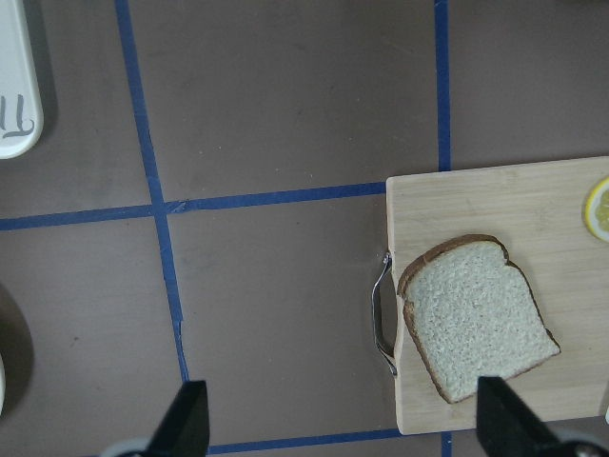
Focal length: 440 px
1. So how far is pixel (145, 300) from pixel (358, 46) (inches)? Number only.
10.9
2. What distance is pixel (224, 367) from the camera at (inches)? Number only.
15.9
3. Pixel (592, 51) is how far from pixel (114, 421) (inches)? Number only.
20.6
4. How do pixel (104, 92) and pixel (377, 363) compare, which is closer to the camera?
pixel (104, 92)
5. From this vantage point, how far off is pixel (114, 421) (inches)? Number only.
16.3
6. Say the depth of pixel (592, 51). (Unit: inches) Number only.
13.5
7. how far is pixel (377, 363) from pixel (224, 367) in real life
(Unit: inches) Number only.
5.5
